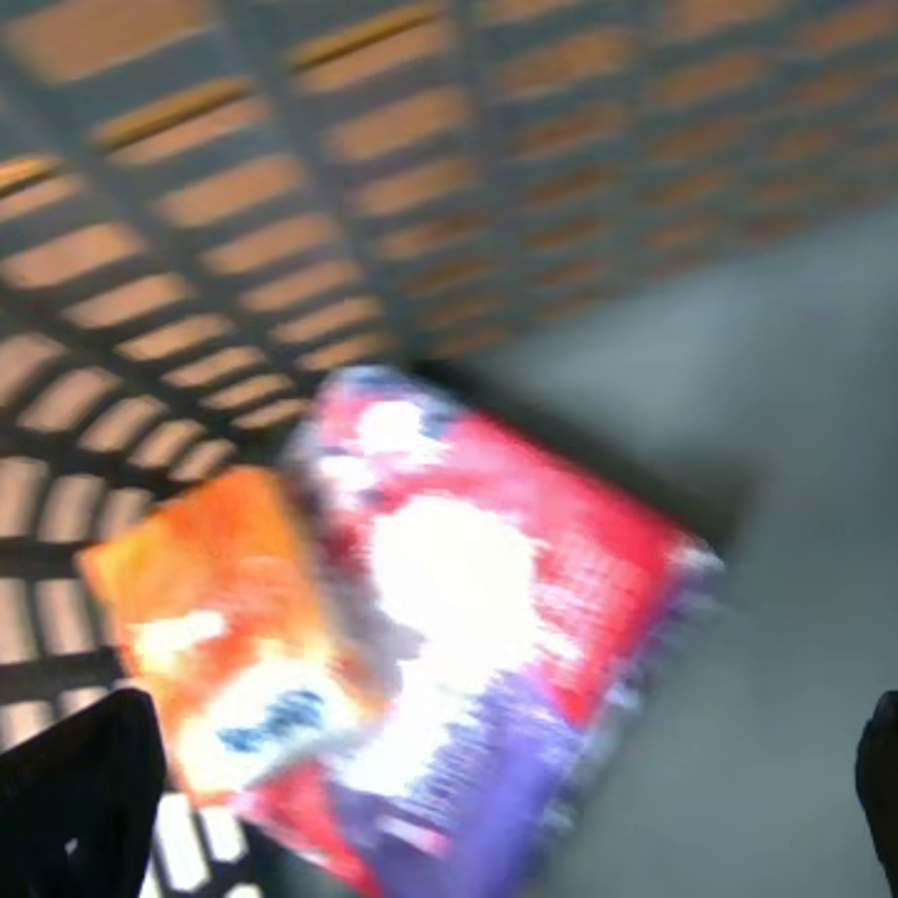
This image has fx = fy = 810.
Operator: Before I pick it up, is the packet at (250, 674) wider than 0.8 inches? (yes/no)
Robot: yes
